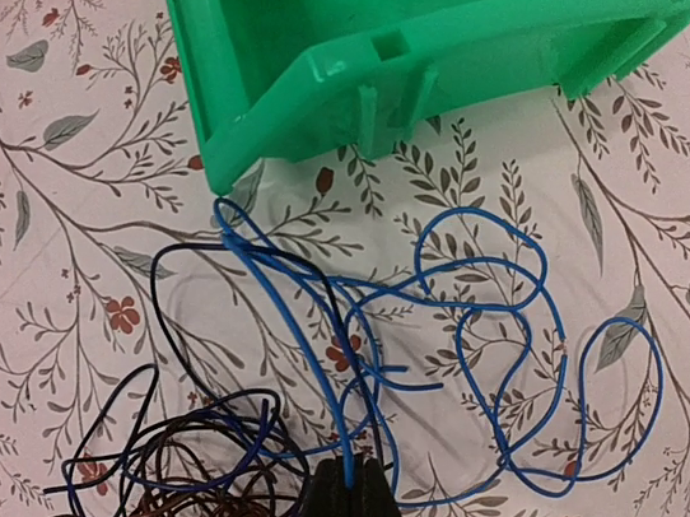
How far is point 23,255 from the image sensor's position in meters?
0.161

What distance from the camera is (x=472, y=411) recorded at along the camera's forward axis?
0.152 metres

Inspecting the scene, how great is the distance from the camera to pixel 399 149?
160mm

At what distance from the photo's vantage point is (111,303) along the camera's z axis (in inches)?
6.23

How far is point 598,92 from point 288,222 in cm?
14.6

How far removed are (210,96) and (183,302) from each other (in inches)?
3.04

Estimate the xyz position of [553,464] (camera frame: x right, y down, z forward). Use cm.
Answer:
(8.4, 8.3, 14.9)

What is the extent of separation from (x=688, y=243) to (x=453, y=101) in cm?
12.6

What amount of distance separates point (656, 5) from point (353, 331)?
0.144m

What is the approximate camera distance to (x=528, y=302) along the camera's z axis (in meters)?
0.154

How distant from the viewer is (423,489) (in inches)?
5.89

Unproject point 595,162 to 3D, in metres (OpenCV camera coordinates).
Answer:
(0.104, -0.040, 0.157)

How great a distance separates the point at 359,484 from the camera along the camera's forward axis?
80mm

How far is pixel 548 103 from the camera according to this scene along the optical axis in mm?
160

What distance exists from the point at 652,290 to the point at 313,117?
154mm

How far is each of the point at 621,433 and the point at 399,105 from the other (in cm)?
16.0

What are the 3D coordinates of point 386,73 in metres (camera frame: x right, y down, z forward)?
(0.009, -0.039, 0.085)

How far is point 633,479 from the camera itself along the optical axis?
5.76 inches
